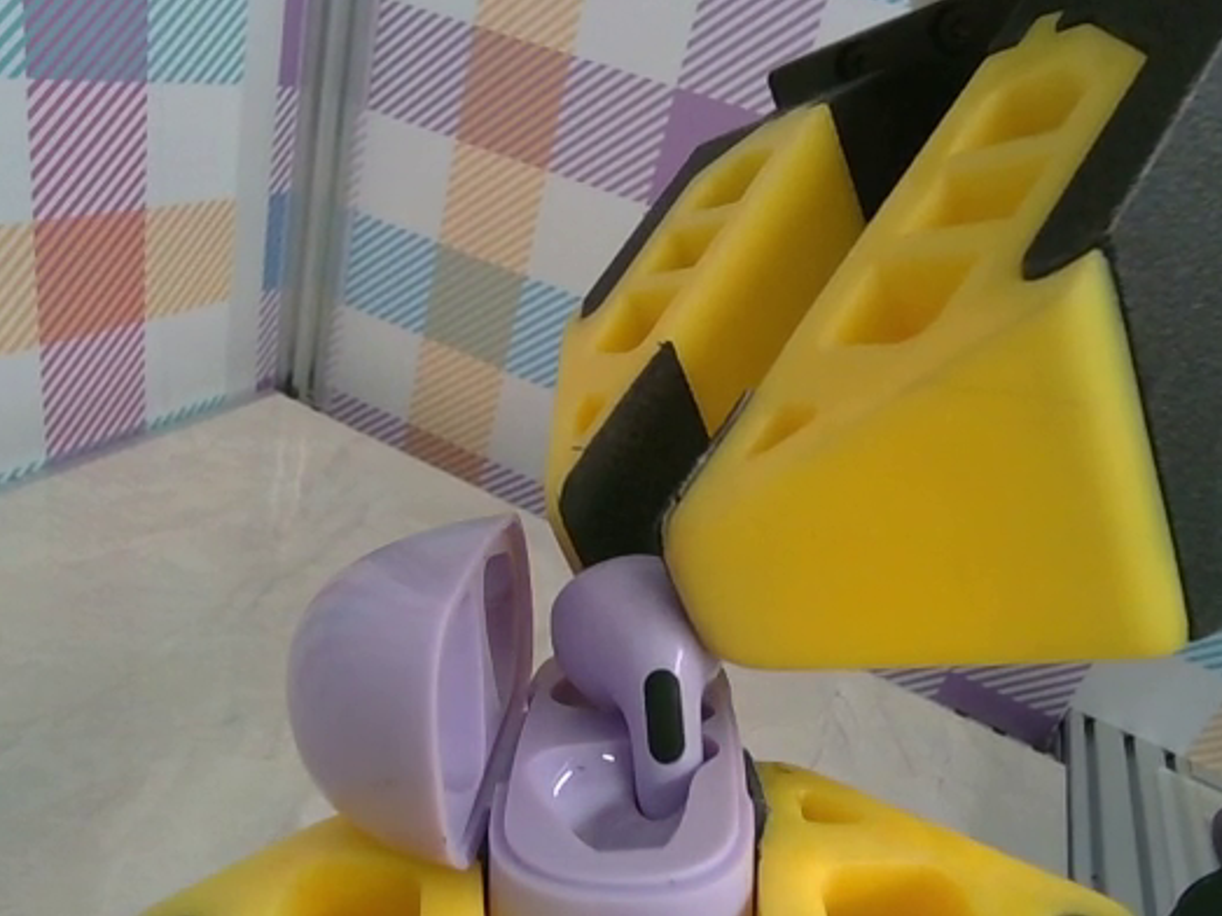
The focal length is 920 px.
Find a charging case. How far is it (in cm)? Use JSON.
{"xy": [454, 751], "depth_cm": 7.1}
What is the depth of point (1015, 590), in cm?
7.2
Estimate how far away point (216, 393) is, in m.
0.81
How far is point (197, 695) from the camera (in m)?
0.50
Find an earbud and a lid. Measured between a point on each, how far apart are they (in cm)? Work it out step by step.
Earbud: at (625, 641), depth ≈ 7.9 cm
Lid: at (412, 648), depth ≈ 6.9 cm
Difference in the image plane ≈ 1.6 cm
Depth difference = 7.9 - 6.9 = 1.0 cm
Total distance = √(difference in the image plane² + depth difference²) = √(1.6² + 1.0²) = 1.9 cm
